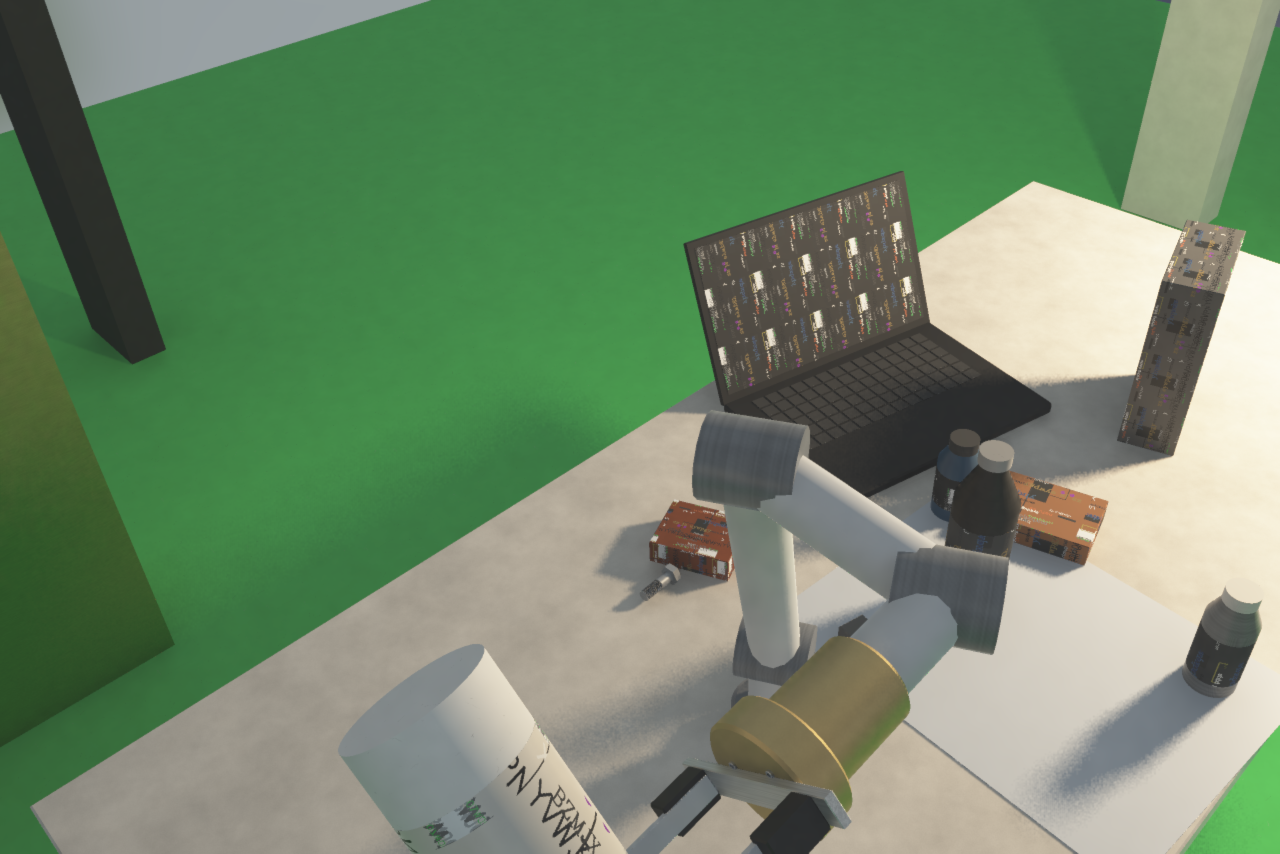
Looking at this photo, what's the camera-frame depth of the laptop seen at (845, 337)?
145.2 cm

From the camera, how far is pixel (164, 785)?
100.4 cm

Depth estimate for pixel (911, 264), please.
148.2 cm

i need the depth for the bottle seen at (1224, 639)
99.4 cm

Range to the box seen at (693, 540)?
118.1 cm

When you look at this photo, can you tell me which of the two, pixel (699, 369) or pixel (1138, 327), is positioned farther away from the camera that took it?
pixel (699, 369)

